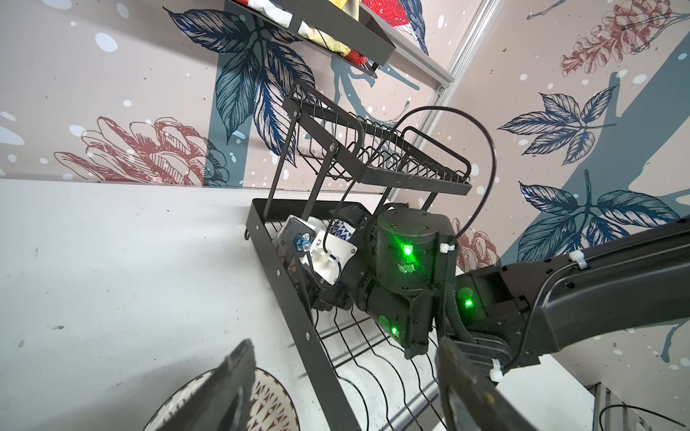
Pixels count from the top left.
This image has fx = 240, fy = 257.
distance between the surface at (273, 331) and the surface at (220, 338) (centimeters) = 6.6
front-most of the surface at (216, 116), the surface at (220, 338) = surface at (220, 338)
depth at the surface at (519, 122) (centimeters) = 65.0
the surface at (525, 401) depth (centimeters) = 42.1
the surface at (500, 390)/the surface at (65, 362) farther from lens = surface at (500, 390)
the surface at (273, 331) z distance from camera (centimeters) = 33.4
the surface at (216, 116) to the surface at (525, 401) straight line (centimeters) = 76.7
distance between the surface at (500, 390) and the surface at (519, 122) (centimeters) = 59.9
